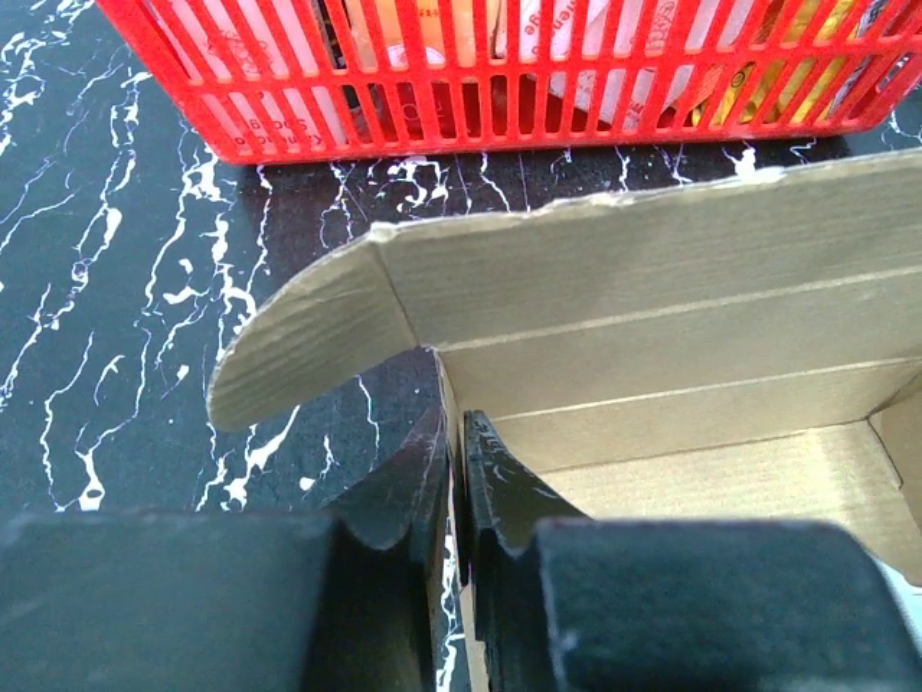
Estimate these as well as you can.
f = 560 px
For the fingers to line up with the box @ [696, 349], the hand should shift 6.7 cm right.
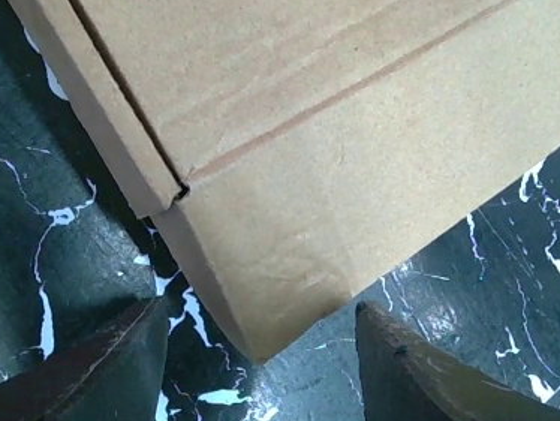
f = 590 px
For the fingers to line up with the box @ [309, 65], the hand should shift 1.1 cm right.
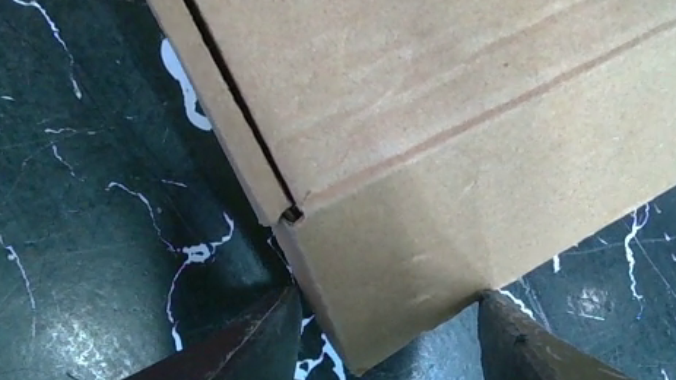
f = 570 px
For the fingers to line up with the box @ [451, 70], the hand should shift 1.4 cm right.
